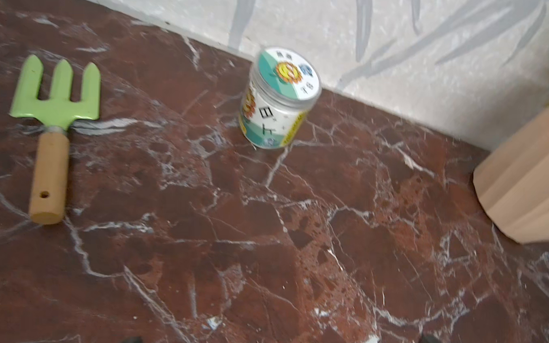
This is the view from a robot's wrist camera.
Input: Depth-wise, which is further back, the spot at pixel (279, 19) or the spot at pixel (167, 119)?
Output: The spot at pixel (279, 19)
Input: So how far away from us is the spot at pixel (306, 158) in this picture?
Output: 38.6 centimeters
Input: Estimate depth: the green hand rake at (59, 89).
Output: 29.8 centimeters
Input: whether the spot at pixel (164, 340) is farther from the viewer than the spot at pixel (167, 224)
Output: Nope
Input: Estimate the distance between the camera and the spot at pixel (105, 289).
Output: 22.4 centimeters
